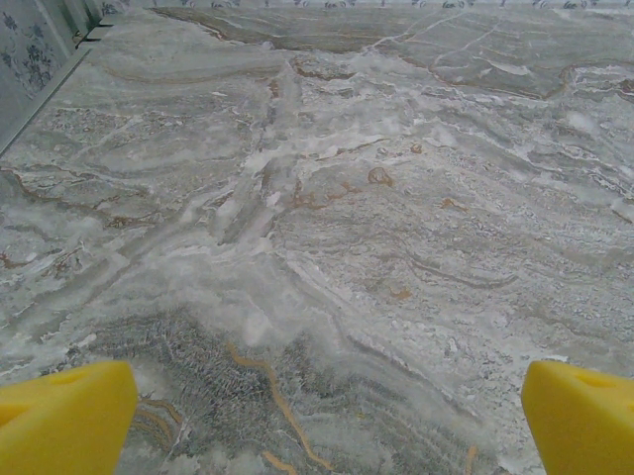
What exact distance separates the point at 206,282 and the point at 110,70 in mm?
222

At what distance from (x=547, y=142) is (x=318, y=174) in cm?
14.2

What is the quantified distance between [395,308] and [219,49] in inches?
10.26

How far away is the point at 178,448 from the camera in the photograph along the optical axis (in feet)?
0.457

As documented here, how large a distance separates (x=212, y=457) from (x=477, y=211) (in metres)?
0.166

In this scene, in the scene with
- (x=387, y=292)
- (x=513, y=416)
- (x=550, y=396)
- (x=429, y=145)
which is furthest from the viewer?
(x=429, y=145)

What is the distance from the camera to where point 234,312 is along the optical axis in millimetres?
172

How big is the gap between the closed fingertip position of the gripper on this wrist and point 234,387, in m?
0.073

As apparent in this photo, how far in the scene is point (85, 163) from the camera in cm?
23.5

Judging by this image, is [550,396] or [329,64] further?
[329,64]

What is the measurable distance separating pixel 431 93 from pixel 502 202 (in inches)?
4.13

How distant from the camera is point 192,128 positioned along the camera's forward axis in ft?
0.829

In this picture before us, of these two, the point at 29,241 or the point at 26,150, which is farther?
the point at 26,150

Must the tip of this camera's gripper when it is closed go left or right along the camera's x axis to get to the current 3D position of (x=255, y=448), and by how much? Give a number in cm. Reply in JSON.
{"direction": "left", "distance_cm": 2.5}

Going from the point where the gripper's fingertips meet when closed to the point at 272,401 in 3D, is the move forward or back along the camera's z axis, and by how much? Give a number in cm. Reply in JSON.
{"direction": "forward", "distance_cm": 5.6}

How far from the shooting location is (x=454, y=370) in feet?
0.504

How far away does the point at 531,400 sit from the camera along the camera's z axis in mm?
91

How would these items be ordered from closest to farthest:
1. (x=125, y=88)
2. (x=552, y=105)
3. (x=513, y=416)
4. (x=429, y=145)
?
(x=513, y=416) < (x=429, y=145) < (x=552, y=105) < (x=125, y=88)

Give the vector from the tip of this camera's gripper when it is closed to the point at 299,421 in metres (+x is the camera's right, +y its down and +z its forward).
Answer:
(-0.010, 0.033, 0.051)

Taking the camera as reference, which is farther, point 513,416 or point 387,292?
point 387,292

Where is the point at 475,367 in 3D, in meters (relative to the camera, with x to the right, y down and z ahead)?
(0.061, 0.052, 0.154)

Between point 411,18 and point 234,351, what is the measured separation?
1.056ft

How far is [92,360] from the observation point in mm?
160

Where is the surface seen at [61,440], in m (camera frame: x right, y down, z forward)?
(-0.048, 0.037, 0.070)

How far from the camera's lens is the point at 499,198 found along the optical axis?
208 mm

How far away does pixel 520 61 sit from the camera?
291 mm

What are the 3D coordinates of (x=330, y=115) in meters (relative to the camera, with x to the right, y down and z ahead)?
(0.006, -0.081, 0.256)
